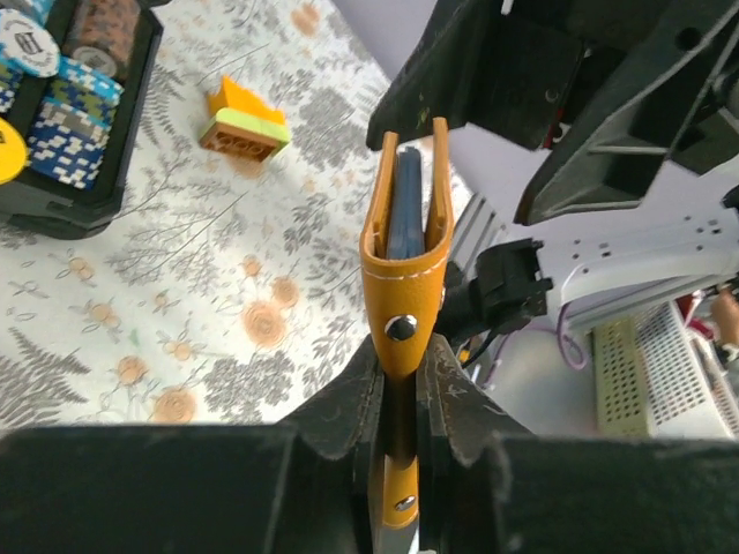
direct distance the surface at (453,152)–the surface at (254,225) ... 45.9 cm.
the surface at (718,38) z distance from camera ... 16.1 cm.
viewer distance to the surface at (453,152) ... 82.6 cm.
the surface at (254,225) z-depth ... 47.4 cm.
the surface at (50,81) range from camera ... 33.5 cm.
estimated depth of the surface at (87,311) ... 34.5 cm.
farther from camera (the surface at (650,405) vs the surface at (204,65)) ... The surface at (650,405).
